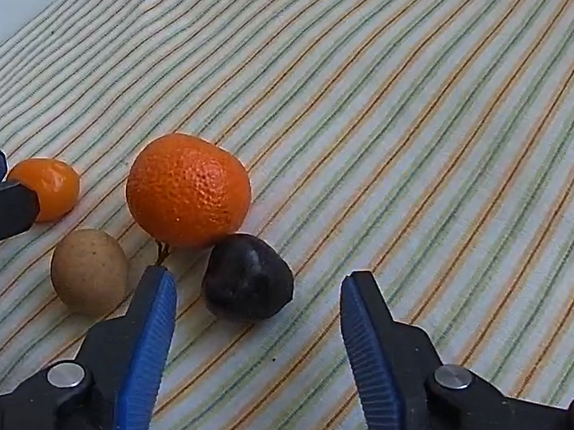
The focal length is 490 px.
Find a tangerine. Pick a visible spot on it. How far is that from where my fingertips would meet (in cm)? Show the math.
Where the fingertips would meet: pixel (254, 292), depth ≈ 12.9 cm
Tangerine: pixel (189, 191), depth ≈ 12.9 cm
Ahead = object depth - fingertip depth = 12.9 - 12.9 = 0.0 cm
Right of the fingertips ≈ -1.7 cm
Down from the fingertips ≈ -2.7 cm
Total distance = √(ahead² + right² + down²) = √(0.0² + (-1.7)² + (-2.7)²) = 3.2 cm
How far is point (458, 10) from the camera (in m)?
0.177
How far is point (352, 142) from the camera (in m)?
0.155
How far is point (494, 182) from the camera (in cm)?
13.4
